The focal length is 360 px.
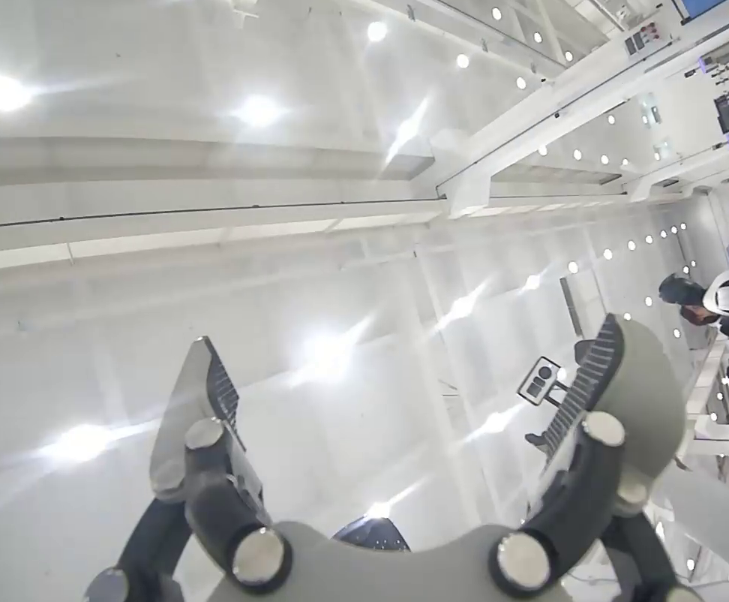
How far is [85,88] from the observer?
3.459 metres

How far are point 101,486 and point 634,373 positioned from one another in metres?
4.533

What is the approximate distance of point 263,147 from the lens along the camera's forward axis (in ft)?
14.280

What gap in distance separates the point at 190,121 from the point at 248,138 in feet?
2.018

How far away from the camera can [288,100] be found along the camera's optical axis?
14.330 ft

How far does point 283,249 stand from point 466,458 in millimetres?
3461

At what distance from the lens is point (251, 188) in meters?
4.378

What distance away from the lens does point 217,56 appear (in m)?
3.973

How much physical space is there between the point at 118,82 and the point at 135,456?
3684 mm

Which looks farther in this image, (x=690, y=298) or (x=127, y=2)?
(x=127, y=2)

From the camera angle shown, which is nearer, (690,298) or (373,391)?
(690,298)

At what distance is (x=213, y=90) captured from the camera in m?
3.981

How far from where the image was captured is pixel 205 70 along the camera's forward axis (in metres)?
3.924

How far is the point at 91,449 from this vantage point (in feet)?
11.206

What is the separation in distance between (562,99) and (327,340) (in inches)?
178.28

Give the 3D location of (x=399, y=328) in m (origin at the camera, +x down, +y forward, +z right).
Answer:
(0.368, 4.717, 0.528)

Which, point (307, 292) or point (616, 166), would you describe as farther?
point (616, 166)

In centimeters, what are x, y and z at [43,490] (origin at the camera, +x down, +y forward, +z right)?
(175.0, 320.7, -297.8)

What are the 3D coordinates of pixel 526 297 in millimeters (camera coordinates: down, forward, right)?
(-48, 5564, 2628)

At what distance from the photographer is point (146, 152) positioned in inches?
151.49

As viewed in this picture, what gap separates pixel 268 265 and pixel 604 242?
20.470ft

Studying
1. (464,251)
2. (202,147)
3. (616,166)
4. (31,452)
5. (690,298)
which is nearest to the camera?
(690,298)

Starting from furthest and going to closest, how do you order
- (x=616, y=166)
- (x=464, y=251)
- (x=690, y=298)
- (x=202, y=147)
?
(x=616, y=166), (x=464, y=251), (x=202, y=147), (x=690, y=298)
